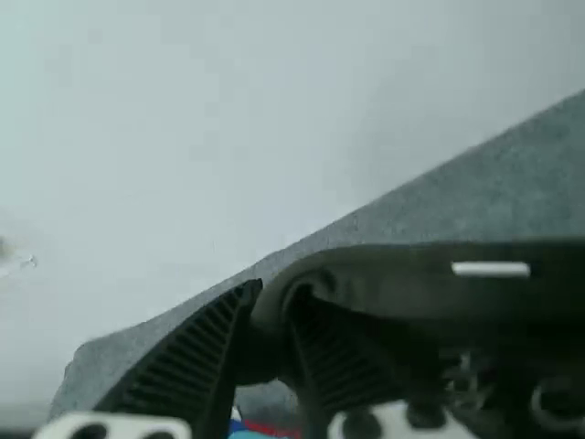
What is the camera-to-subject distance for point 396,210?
53.8 cm

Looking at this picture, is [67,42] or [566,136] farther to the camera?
[566,136]

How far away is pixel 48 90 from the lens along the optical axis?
38.4 cm

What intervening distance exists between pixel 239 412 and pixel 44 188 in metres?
0.320

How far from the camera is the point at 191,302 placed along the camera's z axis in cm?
60.2

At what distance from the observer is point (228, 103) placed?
17.15 inches

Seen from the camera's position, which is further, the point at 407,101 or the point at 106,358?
the point at 106,358

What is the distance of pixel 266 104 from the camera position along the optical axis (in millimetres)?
446

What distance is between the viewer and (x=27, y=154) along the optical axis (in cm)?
41.3

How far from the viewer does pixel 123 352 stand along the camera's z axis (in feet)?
1.968

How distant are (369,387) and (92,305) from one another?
0.569m

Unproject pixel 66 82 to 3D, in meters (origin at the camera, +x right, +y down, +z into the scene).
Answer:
(-0.209, -0.128, 0.384)

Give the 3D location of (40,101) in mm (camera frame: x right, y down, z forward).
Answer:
(-234, -111, 387)

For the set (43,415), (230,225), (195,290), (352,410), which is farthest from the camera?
(43,415)

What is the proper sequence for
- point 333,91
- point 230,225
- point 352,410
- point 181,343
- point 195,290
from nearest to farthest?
point 352,410, point 181,343, point 333,91, point 230,225, point 195,290

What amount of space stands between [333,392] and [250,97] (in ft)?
1.292

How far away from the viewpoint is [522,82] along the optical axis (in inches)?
19.13

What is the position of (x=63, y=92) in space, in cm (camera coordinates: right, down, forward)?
(-21.4, -12.0, 38.9)

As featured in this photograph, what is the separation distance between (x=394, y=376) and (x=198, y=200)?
1.436 ft

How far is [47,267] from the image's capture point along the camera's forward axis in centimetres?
50.8

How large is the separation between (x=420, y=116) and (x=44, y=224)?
17.81 inches

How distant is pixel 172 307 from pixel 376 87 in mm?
413

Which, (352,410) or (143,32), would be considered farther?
(143,32)
